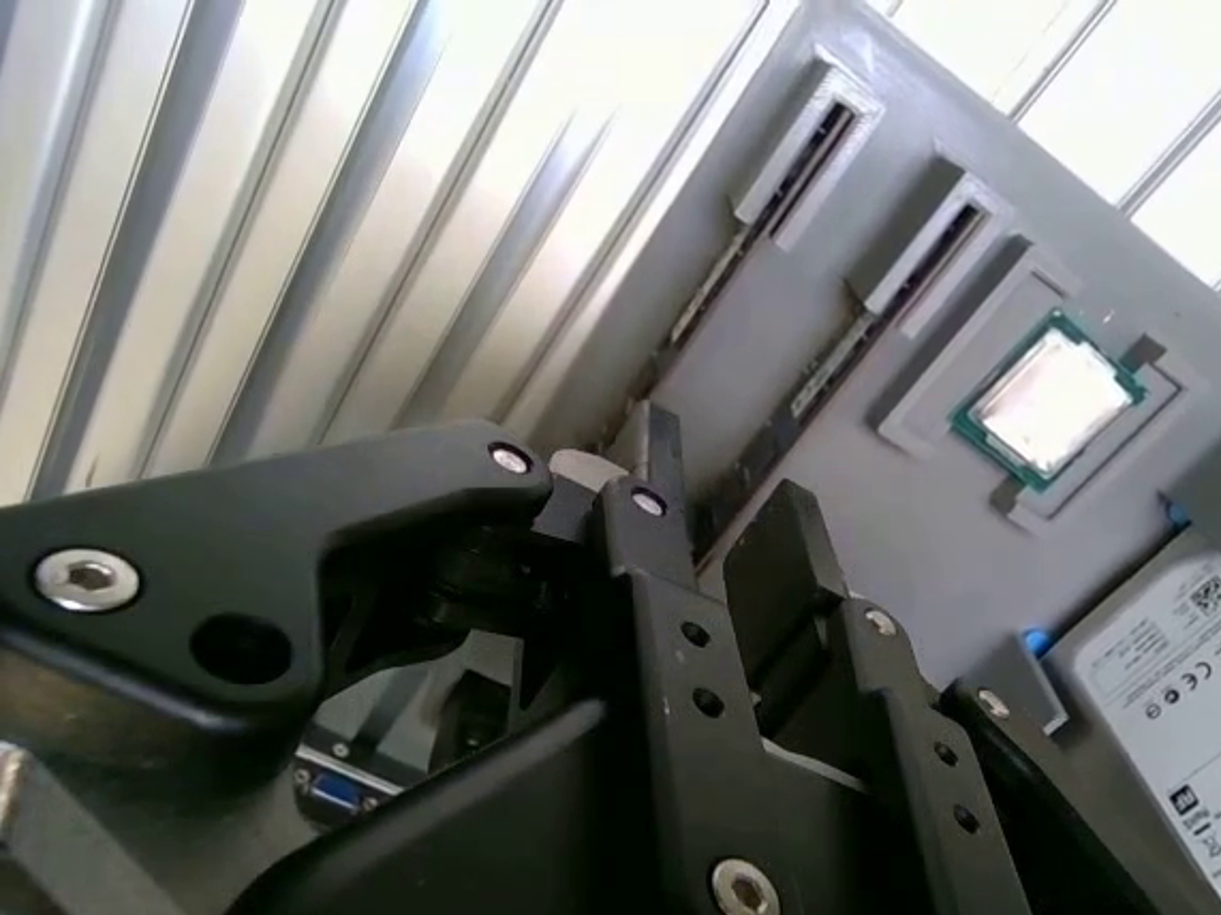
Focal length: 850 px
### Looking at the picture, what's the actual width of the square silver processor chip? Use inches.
The square silver processor chip: about 1.3 inches.

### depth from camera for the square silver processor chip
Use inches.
Looks like 8.5 inches.

